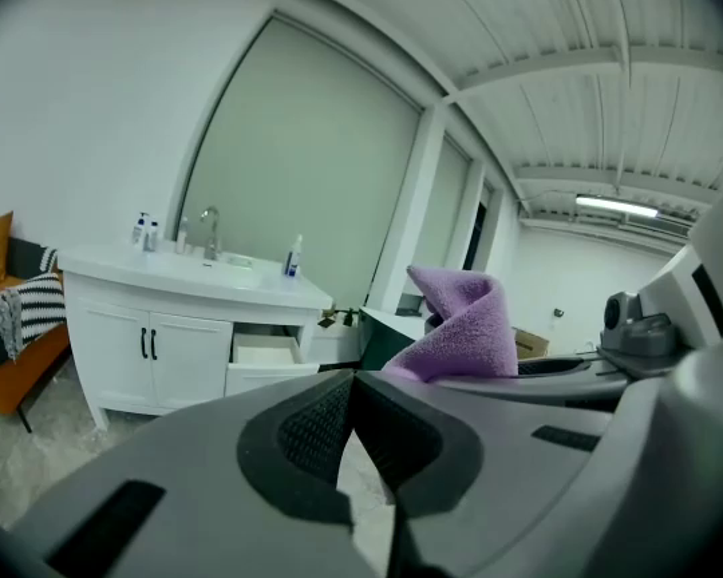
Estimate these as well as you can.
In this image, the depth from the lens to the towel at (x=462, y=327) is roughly 10.4 centimeters.
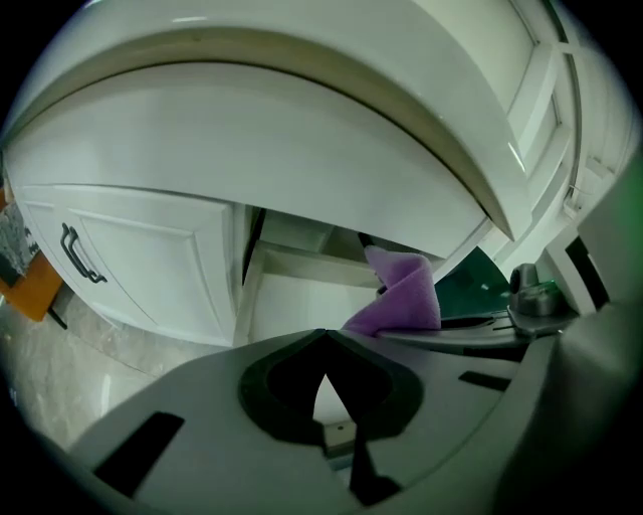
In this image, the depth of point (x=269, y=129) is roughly 7.1 centimeters.
